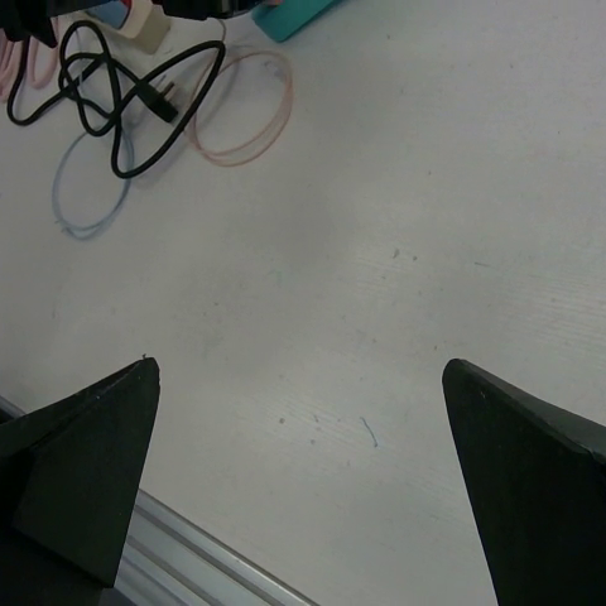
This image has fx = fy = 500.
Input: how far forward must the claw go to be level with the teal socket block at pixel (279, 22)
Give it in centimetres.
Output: about 39.6 cm
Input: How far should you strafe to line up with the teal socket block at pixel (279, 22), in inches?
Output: left 0.9 in
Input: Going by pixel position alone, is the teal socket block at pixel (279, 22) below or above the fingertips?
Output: above
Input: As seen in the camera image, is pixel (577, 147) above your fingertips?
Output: yes
